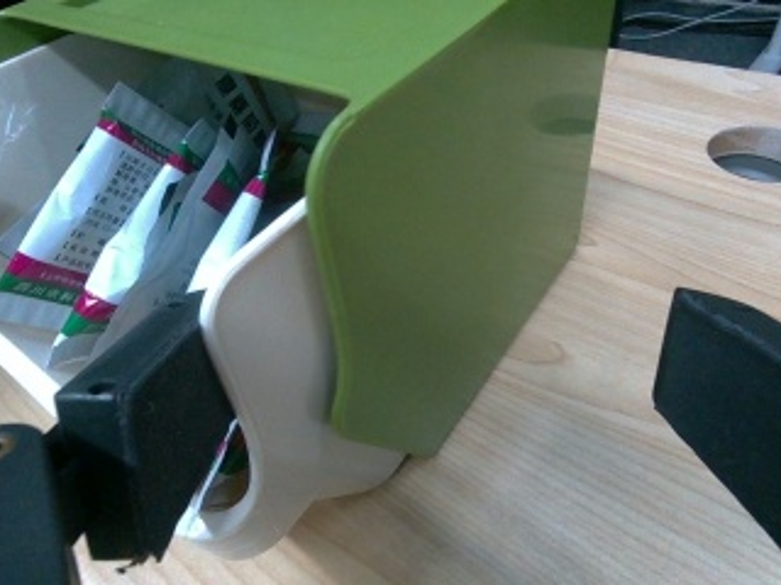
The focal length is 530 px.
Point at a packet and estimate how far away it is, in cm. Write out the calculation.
Pixel: (113, 169)
Edge pixels: (14, 320), (153, 104)
Size in pixels = sqrt((153 - 14)^2 + (320 - 104)^2) = 257 px
True size: about 7.6 cm
Distance = focal length * true size / size in pixels = 530 * 7.6 / 257 = 15.7 cm
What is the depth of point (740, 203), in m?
0.241
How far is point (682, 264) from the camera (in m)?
0.221
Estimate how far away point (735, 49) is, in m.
1.526
